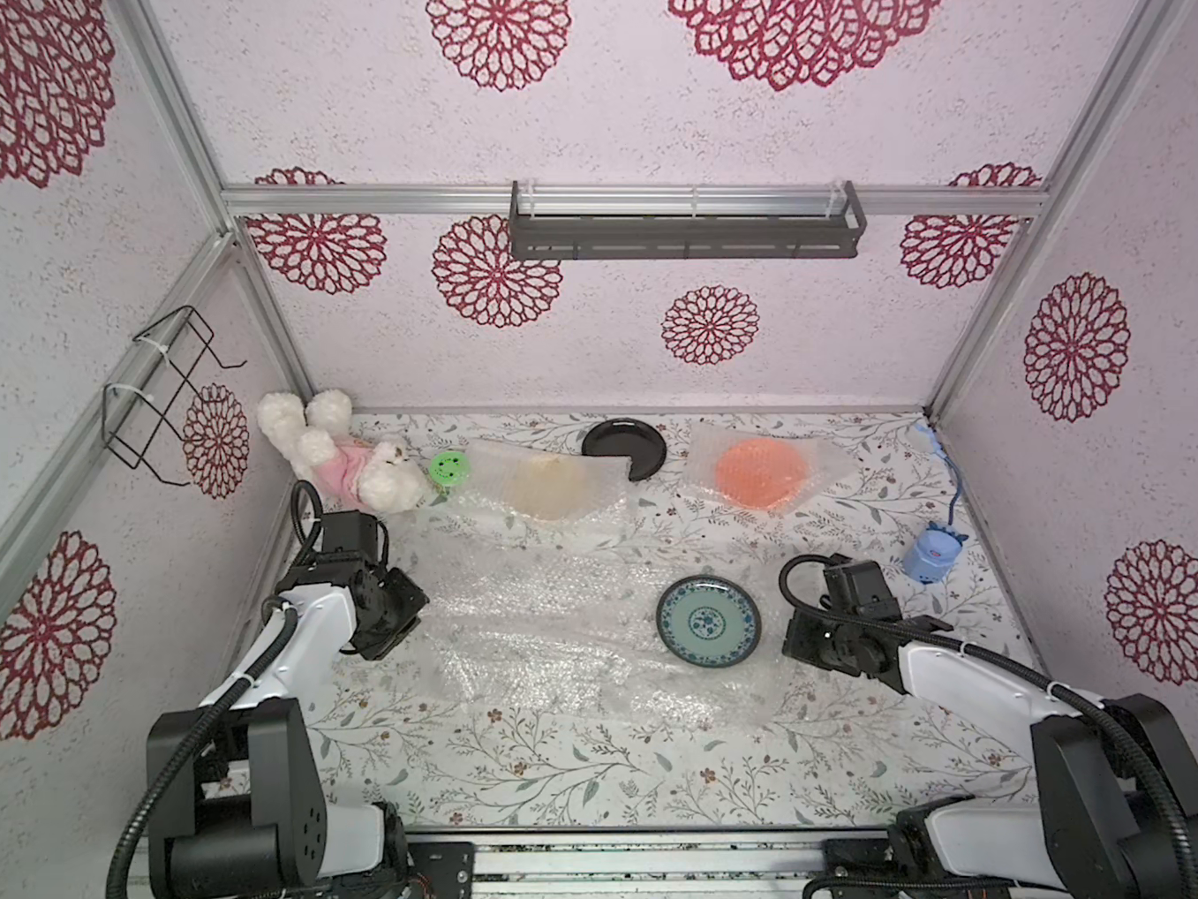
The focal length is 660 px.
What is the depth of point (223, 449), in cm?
98.8
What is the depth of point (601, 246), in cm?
90.7
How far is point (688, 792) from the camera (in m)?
0.817
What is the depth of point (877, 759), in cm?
84.1
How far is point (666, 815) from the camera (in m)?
0.801
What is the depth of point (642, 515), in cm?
108.7
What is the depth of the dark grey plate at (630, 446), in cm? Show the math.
Physical size ~ 14.1 cm
Endpoints: (594, 428), (665, 464)
Size in the image = sqrt((665 - 594)**2 + (464 - 428)**2) = 80 px
Depth = focal length * physical size / size in the image = 660 * 14.1 / 80 = 116.3 cm
